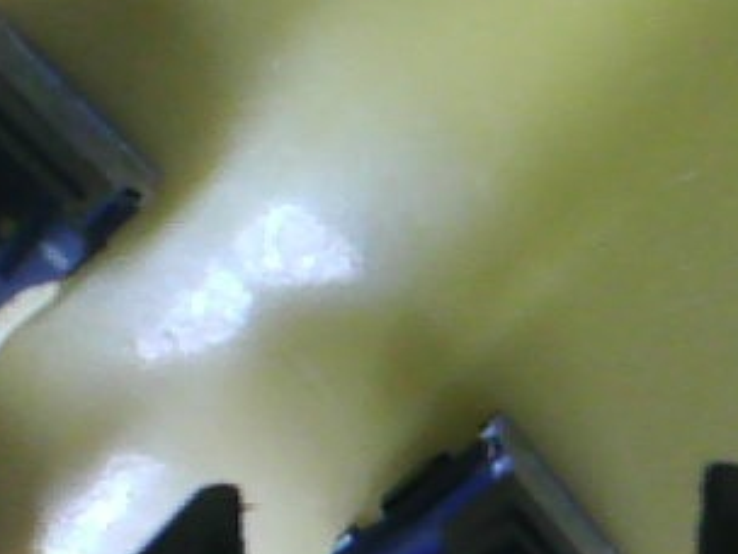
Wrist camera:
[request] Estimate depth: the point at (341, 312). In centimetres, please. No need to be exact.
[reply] around 16 cm
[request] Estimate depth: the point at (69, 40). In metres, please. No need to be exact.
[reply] around 0.16 m
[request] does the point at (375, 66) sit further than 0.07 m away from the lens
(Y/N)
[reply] Y
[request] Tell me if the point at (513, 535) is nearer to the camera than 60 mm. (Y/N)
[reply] N
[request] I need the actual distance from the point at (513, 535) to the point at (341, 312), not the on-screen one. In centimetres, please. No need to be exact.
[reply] around 5 cm
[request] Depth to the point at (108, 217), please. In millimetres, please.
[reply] around 137 mm
